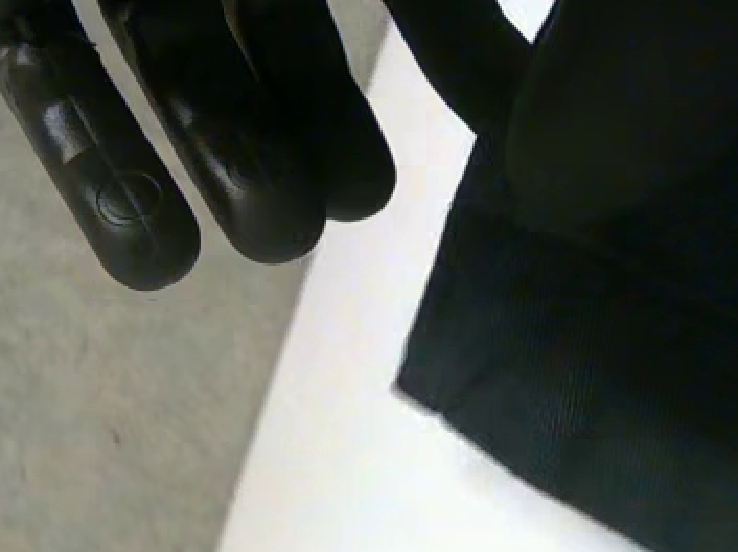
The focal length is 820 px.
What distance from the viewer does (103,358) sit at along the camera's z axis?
650 mm

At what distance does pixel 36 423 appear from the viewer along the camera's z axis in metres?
0.64

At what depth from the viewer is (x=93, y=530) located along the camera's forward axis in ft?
2.18

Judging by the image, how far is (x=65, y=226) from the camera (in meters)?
0.63

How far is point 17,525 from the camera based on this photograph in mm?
635

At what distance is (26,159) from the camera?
61.1 cm

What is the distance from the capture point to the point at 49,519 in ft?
2.13

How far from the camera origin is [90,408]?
652 mm
